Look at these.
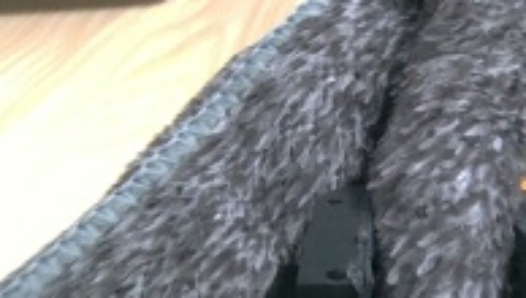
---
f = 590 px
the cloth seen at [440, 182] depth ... 8.5 centimeters
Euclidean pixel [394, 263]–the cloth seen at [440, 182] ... 1.4 centimeters
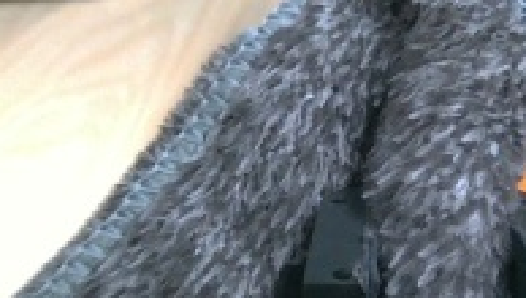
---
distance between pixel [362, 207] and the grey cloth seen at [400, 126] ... 1.4 centimeters
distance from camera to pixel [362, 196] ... 9.5 centimeters
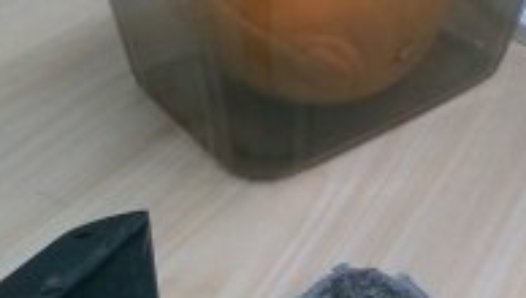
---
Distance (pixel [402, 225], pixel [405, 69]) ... 7.8 centimeters
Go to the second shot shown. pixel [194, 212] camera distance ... 10.0 centimeters
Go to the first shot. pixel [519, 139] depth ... 9.0 centimeters
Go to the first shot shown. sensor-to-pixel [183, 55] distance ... 31.5 centimeters
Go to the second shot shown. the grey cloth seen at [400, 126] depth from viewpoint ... 9.0 centimeters
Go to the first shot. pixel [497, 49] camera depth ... 9.5 centimeters
